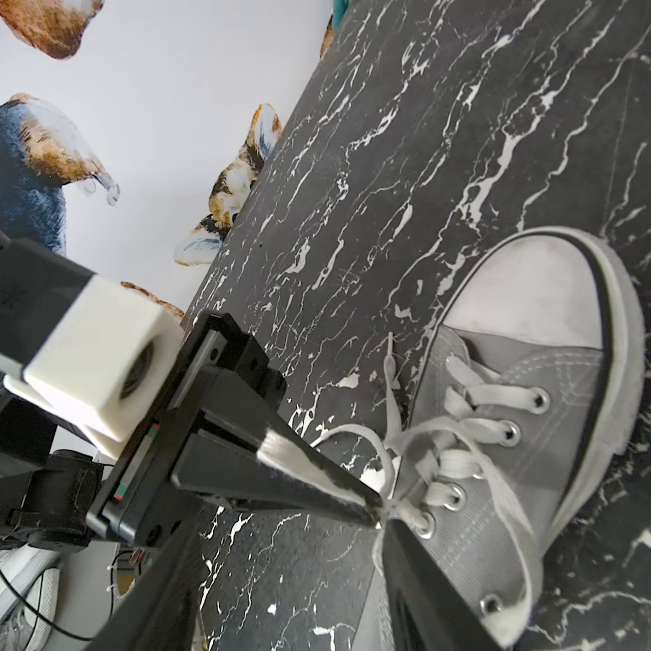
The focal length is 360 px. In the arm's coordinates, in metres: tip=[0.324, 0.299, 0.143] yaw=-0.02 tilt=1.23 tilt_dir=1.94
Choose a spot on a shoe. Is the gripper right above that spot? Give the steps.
Shoe: pixel (534, 358)
Where the gripper would land: (462, 561)
Gap right in the image ≈ 0.048 m
Gap up in the image ≈ 0.065 m
Image right, in the arm's axes = (cos(yaw), sin(yaw)) = (cos(-0.02), sin(-0.02)) = (1.000, -0.020)
Image up, in the arm's axes = (-sin(yaw), cos(yaw)) = (0.020, 1.000)
Move = gap right × image right + gap up × image up = 0.048 × (1.000, -0.020) + 0.065 × (0.020, 1.000) = (0.049, 0.064) m
New position = tip + move = (0.324, 0.299) + (0.049, 0.064) = (0.373, 0.363) m
Distance to move = √(0.049² + 0.064²) = 0.081 m
Lined up (within 0.02 m)? 0.081 ≥ 0.02, so no
